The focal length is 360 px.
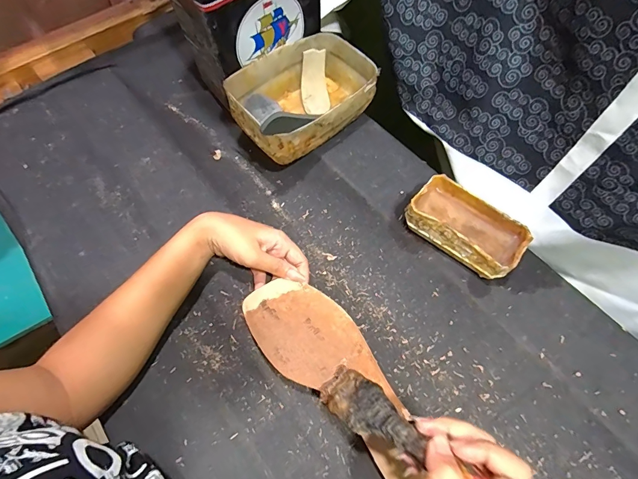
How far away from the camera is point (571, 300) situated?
0.396m

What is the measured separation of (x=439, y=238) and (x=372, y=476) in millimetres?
243

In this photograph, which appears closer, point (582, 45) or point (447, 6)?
point (582, 45)

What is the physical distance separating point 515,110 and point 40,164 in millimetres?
633

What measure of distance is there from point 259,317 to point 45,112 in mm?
447

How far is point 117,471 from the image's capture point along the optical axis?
0.776ft

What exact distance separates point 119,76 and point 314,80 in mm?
302

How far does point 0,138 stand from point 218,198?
1.041ft

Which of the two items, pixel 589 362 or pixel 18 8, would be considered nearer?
pixel 589 362

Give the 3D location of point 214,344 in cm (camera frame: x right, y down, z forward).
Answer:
(-10.9, 11.0, 37.7)

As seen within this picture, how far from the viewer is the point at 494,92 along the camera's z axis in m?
0.472

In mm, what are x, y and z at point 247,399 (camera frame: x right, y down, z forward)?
(-70, 156, 352)

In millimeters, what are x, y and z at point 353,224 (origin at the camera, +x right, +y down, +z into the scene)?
(44, -19, 462)

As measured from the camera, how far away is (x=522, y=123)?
0.479m

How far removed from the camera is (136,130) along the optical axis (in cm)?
49.8

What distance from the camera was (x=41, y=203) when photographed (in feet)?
1.475

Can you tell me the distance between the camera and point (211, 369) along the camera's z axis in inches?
14.39

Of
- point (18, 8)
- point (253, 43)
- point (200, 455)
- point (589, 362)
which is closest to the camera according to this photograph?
point (200, 455)

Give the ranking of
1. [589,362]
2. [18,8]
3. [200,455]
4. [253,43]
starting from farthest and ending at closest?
[18,8] > [253,43] > [589,362] > [200,455]

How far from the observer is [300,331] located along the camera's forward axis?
35.0 centimetres

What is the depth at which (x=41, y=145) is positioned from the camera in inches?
19.19

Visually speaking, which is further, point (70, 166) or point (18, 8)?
point (18, 8)

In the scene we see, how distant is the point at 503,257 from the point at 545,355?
4.24 inches
